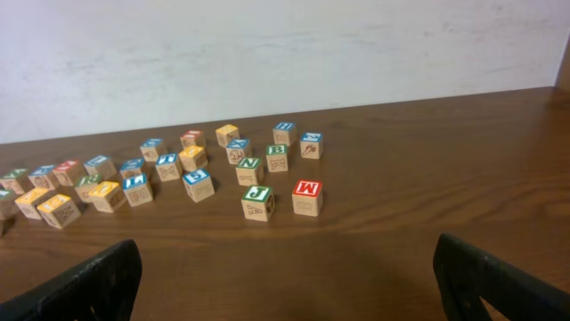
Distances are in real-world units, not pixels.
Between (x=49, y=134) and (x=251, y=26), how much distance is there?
0.511 metres

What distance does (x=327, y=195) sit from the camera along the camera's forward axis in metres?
0.372

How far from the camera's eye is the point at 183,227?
352mm

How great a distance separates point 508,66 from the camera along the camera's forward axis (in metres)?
0.567

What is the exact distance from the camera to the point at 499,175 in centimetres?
36.7

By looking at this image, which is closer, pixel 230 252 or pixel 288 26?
pixel 230 252

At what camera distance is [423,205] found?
13.28 inches

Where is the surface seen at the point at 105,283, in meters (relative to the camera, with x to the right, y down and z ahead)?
(-0.046, 0.032, 0.074)

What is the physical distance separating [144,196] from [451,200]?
1.290 ft

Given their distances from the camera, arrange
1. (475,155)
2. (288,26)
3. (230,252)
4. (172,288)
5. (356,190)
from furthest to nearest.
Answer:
1. (288,26)
2. (475,155)
3. (356,190)
4. (230,252)
5. (172,288)

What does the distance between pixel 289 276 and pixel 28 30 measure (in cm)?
64.1

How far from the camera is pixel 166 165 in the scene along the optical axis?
429 millimetres

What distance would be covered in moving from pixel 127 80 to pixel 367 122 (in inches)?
18.84

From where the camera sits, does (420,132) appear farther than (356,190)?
Yes

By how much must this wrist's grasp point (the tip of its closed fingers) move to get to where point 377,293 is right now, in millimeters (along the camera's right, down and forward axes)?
(83, 83, 157)

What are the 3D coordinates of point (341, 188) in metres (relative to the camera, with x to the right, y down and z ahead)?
(0.078, 0.039, 0.381)

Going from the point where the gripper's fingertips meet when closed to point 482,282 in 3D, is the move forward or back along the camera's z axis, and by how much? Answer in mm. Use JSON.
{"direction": "back", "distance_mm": 22}

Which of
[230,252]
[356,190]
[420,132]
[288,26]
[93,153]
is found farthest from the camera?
[93,153]

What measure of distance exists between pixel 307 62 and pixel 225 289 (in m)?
0.436

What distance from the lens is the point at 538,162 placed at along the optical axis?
37.8 centimetres

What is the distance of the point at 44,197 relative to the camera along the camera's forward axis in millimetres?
397

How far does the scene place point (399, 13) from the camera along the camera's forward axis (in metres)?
0.515

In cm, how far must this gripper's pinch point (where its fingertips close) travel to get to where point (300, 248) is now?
21.8

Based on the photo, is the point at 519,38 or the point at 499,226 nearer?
the point at 499,226

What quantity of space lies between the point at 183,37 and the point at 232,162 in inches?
10.39

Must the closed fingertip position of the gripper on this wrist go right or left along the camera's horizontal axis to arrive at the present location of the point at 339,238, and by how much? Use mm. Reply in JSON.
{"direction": "right", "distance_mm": 62}

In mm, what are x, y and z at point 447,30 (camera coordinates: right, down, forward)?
(307, -238, 531)
